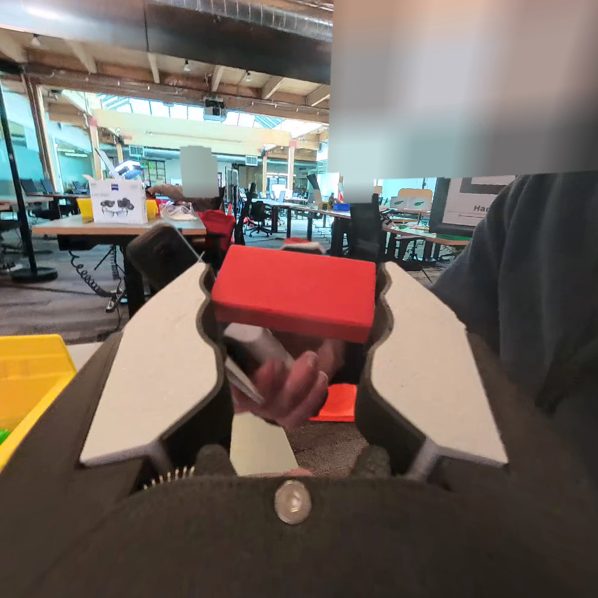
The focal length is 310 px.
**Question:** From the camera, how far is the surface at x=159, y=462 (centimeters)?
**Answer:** Estimated at 6.2 centimeters.

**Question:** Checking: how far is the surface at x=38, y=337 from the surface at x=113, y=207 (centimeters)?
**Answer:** It comes to 148.0 centimeters.

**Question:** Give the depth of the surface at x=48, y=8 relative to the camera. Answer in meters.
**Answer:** Its depth is about 2.867 meters.

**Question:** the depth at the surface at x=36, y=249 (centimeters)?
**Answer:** I'd estimate 432.9 centimeters.

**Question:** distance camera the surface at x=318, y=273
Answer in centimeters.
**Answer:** About 12.0 centimeters.

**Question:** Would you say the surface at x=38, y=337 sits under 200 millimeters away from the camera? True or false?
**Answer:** False

